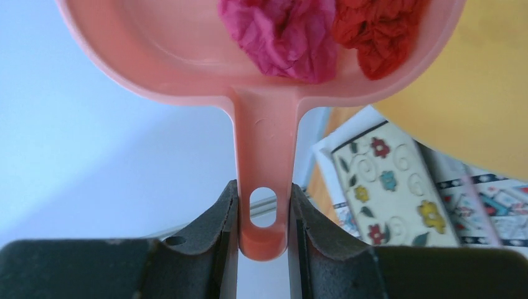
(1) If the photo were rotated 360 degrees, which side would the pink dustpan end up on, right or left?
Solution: Left.
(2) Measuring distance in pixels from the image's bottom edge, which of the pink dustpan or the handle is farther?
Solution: The pink dustpan.
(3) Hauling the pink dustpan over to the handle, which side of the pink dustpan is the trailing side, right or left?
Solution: Left.
